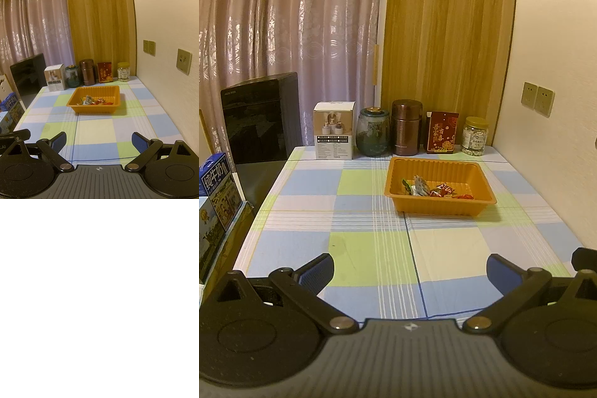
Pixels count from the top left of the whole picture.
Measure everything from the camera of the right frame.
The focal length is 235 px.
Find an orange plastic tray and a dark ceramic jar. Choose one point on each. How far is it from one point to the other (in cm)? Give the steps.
Orange plastic tray: pixel (485, 183), depth ~ 60.7 cm
Dark ceramic jar: pixel (374, 131), depth ~ 77.2 cm
Gap across the image ~ 37.5 cm
Depth gap = 77.2 - 60.7 = 16.5 cm
Distance = sqrt(gap across the image**2 + depth gap**2) = sqrt(37.5**2 + 16.5**2) = 41.0 cm
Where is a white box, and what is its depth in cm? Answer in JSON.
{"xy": [334, 130], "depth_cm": 72.0}
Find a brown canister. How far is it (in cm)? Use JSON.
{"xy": [407, 127], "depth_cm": 79.4}
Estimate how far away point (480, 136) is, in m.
0.85
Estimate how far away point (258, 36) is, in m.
1.06
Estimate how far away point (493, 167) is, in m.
0.83
